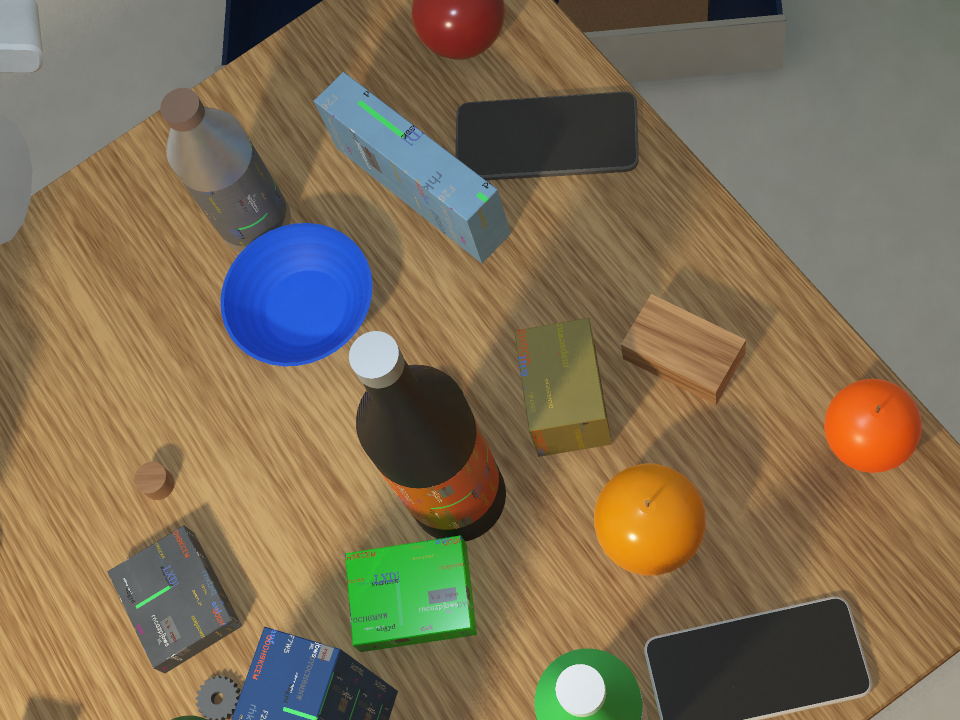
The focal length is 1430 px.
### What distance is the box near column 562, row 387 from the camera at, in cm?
106.9

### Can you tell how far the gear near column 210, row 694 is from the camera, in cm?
108.2

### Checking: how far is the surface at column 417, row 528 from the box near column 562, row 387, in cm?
16.3

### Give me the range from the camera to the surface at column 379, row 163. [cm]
117.8

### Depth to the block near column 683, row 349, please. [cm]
110.1

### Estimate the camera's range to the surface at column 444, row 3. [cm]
120.1

